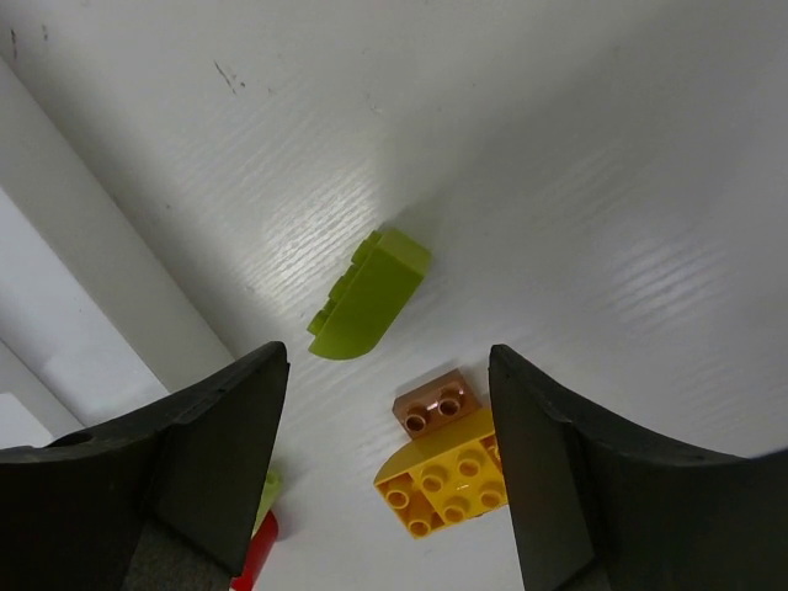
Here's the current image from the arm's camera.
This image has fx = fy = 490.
The true width of the lime curved brick at (x=389, y=265) is 0.024 m.
The lime curved brick at (x=389, y=265) sits 0.160 m from the camera.
The overall length of the lime curved brick at (x=389, y=265) works out to 0.053 m.
